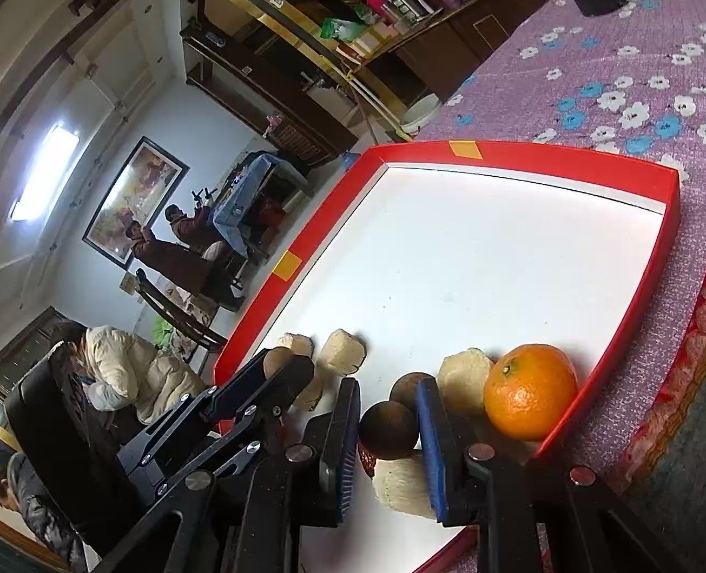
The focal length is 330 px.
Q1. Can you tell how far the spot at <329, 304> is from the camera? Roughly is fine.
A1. 24 cm

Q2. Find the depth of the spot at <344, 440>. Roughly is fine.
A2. 9 cm

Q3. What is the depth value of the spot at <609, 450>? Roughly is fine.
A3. 7 cm

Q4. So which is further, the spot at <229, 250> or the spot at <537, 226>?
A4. The spot at <229, 250>

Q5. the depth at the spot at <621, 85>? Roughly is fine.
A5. 14 cm

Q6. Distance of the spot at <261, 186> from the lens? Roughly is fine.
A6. 353 cm

